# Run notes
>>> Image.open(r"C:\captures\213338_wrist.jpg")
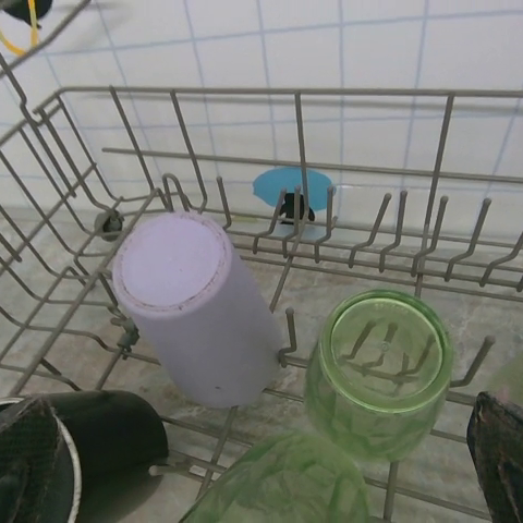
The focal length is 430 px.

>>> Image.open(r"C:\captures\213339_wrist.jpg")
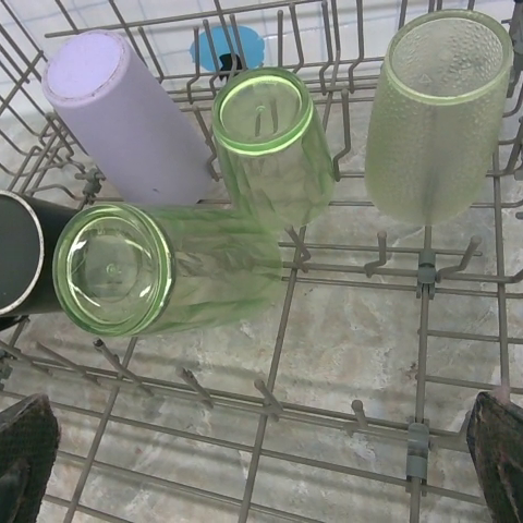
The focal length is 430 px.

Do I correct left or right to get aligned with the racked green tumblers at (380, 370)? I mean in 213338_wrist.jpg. Right.
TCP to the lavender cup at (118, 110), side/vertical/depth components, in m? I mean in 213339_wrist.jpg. 0.088 meters left / 0.042 meters up / 0.205 meters forward.
